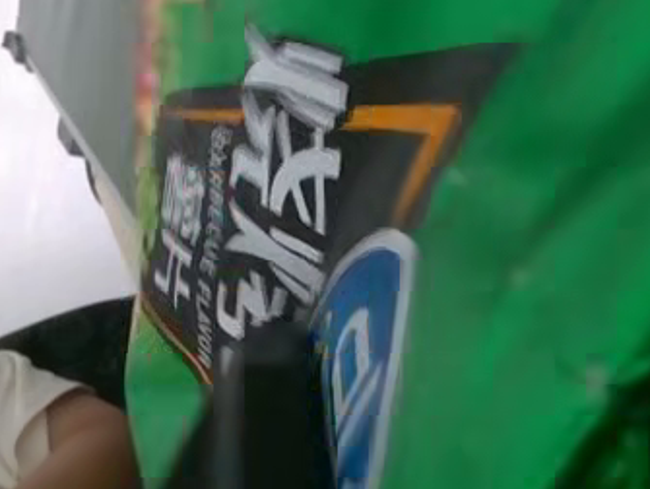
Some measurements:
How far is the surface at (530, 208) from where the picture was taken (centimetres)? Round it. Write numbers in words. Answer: Seven centimetres.
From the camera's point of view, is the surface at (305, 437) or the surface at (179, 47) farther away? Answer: The surface at (179, 47).
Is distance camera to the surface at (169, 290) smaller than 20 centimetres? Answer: Yes.
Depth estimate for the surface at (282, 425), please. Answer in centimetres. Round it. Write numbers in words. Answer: Seven centimetres.
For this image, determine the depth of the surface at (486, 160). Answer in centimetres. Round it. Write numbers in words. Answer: Seven centimetres.
